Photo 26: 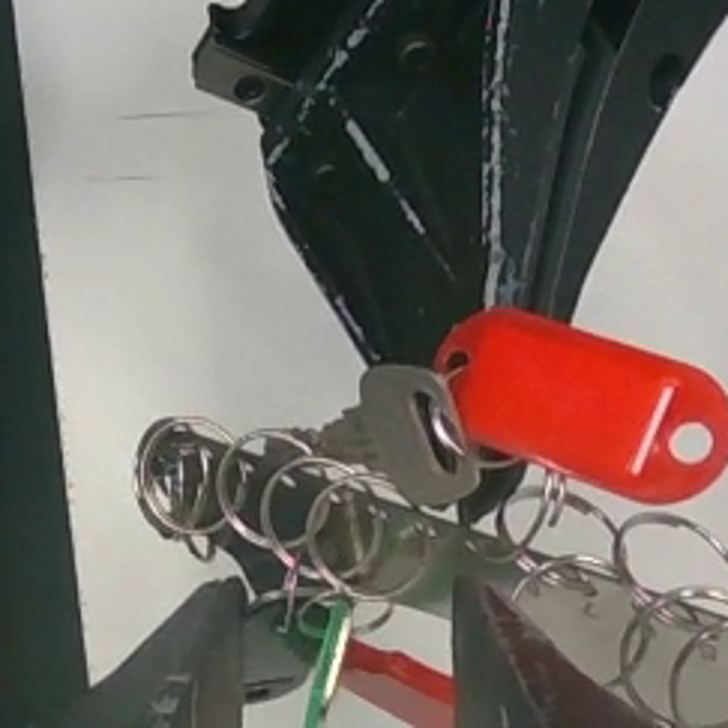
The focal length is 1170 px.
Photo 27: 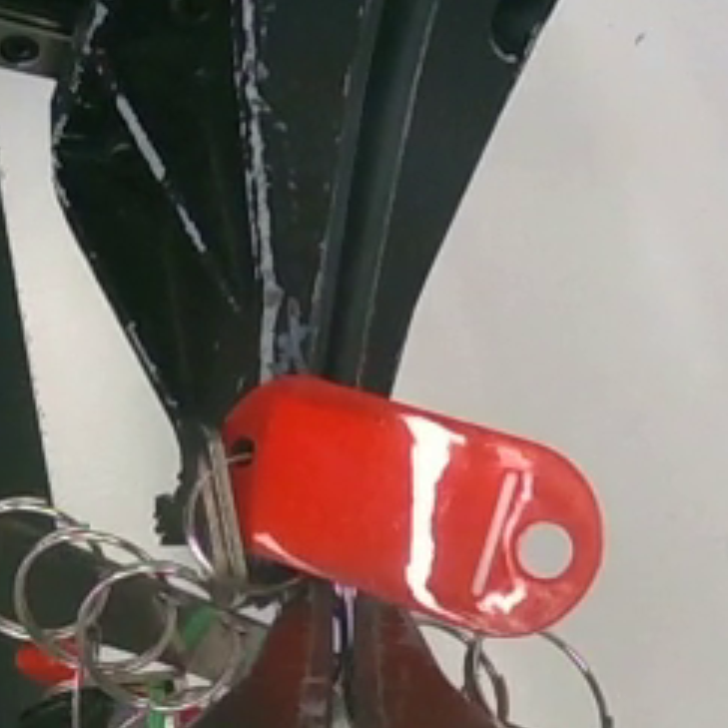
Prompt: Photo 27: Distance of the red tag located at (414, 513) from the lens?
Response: Roughly 13.4cm

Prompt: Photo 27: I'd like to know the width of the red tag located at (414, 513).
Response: Roughly 2.2cm

